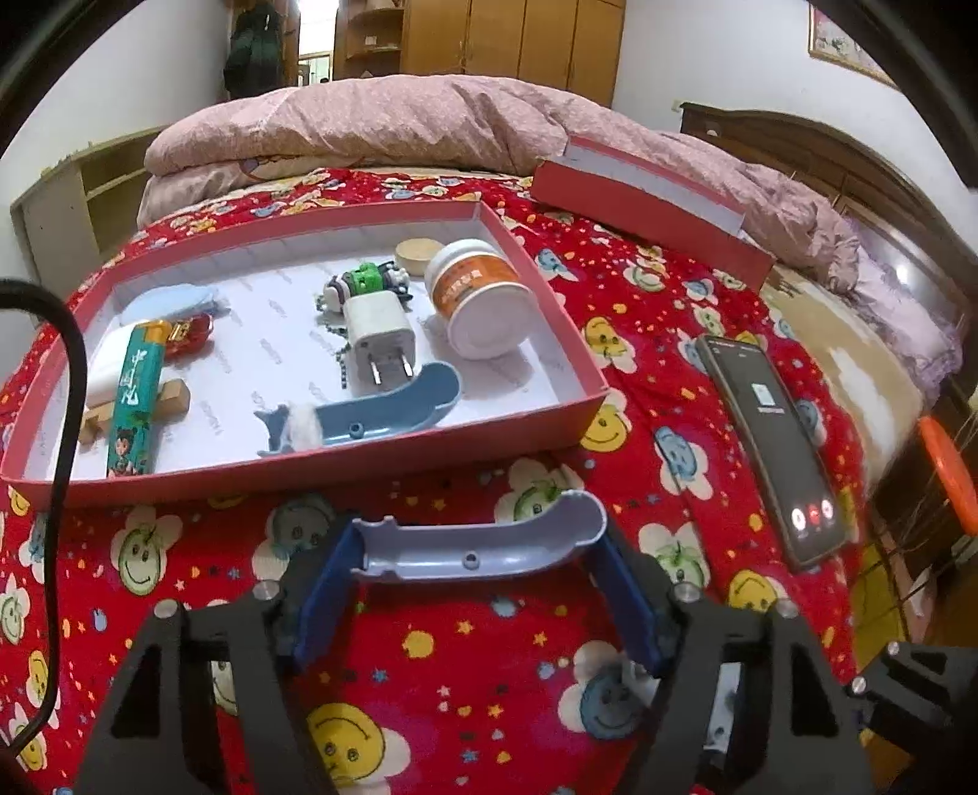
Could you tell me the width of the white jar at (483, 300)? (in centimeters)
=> 3.5cm
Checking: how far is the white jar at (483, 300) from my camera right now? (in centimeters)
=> 14.1cm
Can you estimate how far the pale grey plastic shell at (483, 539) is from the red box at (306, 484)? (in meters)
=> 0.061m
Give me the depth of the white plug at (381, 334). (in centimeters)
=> 13.7cm
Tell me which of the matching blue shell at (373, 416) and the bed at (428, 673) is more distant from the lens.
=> The matching blue shell
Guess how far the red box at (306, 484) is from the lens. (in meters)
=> 0.115m
